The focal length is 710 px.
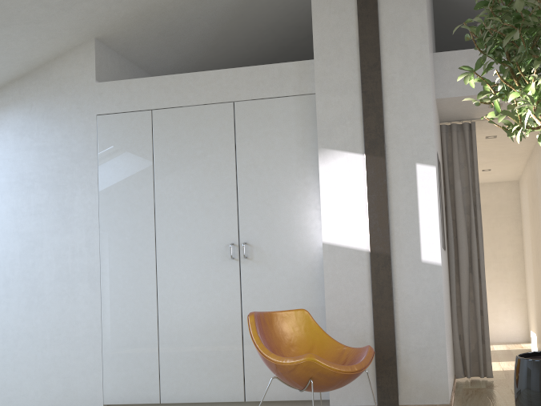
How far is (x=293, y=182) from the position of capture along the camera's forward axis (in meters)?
5.12

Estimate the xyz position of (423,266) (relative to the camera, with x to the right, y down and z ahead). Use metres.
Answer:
(1.02, 0.42, 4.65)

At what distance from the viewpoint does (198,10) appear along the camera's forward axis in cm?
589

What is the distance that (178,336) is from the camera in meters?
5.22

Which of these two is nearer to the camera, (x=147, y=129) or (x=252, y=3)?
(x=147, y=129)

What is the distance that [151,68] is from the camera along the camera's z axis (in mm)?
6503

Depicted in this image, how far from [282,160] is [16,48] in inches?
82.4

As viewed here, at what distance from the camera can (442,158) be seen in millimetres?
6296

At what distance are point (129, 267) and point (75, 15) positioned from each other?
6.06ft

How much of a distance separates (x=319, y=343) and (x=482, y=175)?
5656 millimetres

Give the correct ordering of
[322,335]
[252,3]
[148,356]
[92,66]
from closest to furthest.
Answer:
[322,335], [148,356], [92,66], [252,3]

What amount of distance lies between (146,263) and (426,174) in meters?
2.15

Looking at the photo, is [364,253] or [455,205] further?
[455,205]

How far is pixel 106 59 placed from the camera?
19.2 feet

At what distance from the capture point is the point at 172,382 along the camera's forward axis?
519cm

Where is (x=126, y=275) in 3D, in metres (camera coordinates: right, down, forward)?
(-1.07, 0.54, 5.39)

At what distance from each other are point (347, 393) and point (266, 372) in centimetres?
64

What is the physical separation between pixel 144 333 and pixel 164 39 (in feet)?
8.05

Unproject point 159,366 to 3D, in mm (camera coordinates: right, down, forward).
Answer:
(-808, 1198, 5250)

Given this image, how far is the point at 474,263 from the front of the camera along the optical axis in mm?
6078

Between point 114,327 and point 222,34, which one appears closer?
point 114,327

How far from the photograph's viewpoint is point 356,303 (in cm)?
474

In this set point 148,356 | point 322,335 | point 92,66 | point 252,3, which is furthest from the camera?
point 252,3
